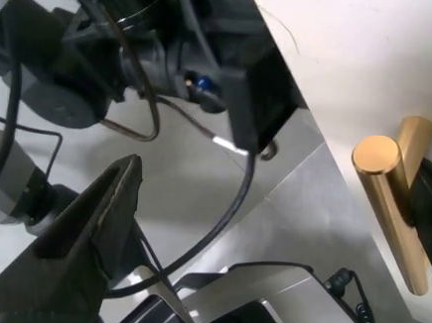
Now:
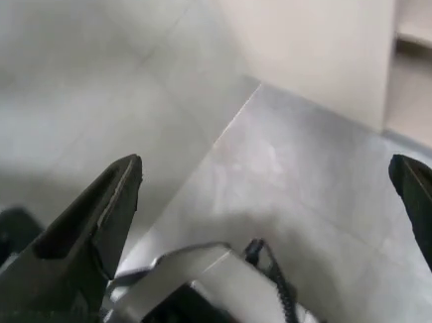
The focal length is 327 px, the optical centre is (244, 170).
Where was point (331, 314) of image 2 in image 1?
out of view
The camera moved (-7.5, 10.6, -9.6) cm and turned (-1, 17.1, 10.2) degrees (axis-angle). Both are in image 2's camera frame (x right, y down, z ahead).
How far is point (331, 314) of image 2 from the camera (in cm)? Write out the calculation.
Same point in image 1: out of view, so can't triangulate
Depth: about 73.9 cm
